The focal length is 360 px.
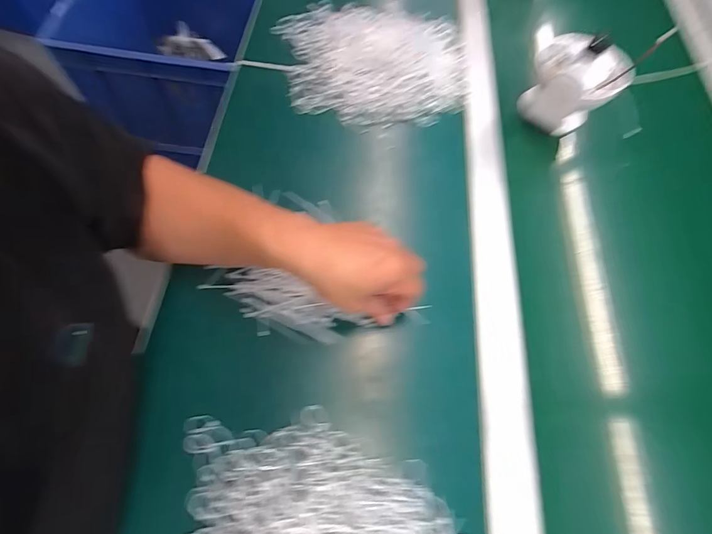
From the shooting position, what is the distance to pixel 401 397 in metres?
0.353

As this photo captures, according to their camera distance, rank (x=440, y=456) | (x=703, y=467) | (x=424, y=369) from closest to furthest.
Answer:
(x=440, y=456), (x=424, y=369), (x=703, y=467)

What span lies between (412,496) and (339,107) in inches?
18.47

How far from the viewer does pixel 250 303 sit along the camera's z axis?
0.379m

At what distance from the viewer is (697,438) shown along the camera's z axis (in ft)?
2.481

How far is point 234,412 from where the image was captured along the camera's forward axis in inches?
13.23

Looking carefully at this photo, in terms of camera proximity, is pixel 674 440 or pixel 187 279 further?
pixel 674 440

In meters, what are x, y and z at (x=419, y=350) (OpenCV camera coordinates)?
(0.065, 0.087, 0.374)

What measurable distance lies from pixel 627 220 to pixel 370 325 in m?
0.865

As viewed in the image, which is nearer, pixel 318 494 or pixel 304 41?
pixel 318 494

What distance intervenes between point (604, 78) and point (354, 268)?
461 mm

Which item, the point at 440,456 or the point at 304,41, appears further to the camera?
the point at 304,41

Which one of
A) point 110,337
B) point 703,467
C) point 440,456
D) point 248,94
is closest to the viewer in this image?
point 110,337

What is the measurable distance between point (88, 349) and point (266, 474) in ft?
0.572

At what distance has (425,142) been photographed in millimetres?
499

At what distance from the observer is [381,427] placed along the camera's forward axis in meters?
0.338

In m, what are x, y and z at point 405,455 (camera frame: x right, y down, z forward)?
(0.045, 0.171, 0.328)

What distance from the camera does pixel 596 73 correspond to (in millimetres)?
479

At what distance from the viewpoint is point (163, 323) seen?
361 millimetres

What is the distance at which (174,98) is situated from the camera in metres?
0.833

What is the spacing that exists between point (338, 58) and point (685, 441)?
1021mm

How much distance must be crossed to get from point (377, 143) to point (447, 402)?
33.6 centimetres

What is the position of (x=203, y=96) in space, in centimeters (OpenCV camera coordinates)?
(-35.3, -39.4, 83.4)
